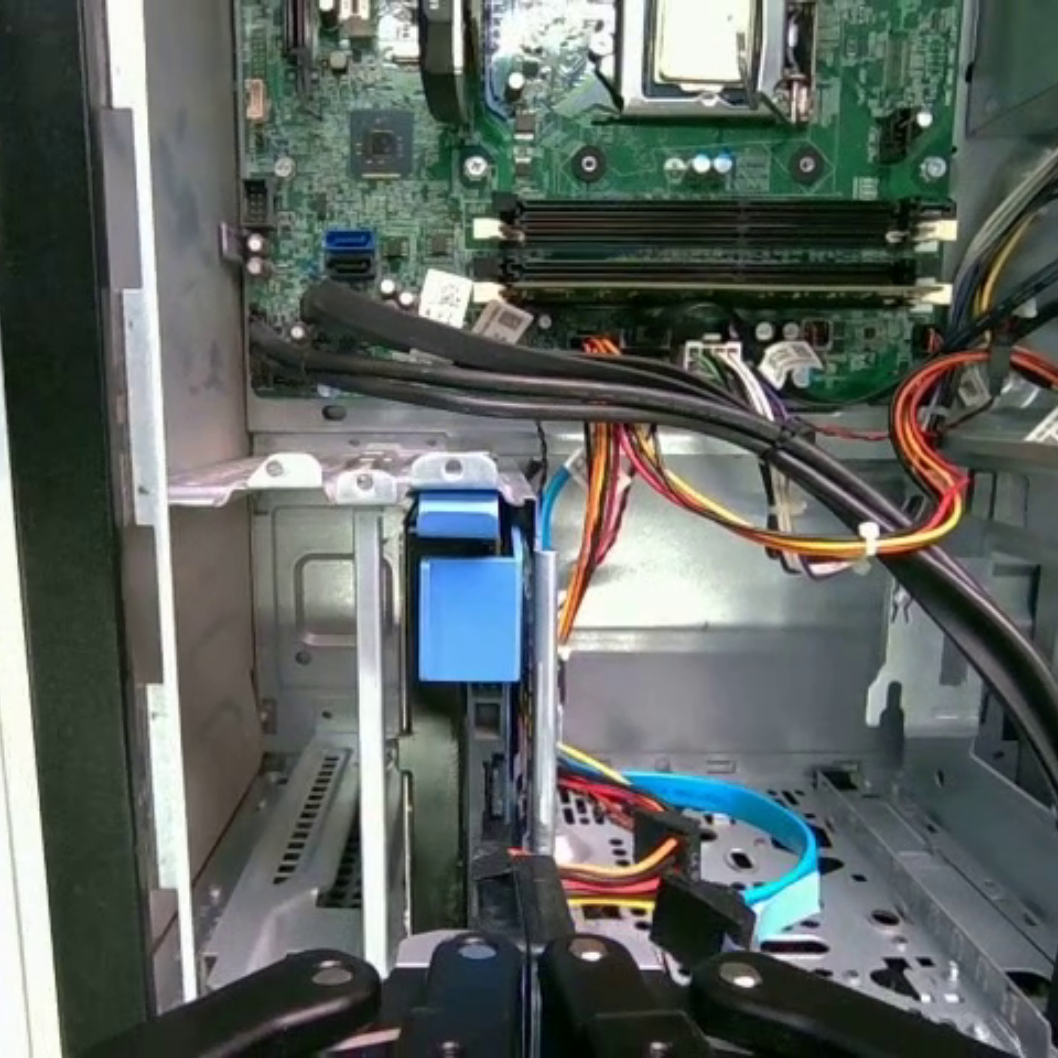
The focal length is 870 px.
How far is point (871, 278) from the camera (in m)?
0.295
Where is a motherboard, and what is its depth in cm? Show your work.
Pixel: (662, 177)
Opposite edges: (243, 201), (948, 201)
Size in the image = 948 - 243 = 705 px
True size ≈ 24.1 cm
Distance from the camera = focal length * true size / size in the image = 870 * 24.1 / 705 = 29.7 cm
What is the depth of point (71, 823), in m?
0.171
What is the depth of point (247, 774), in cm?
30.3
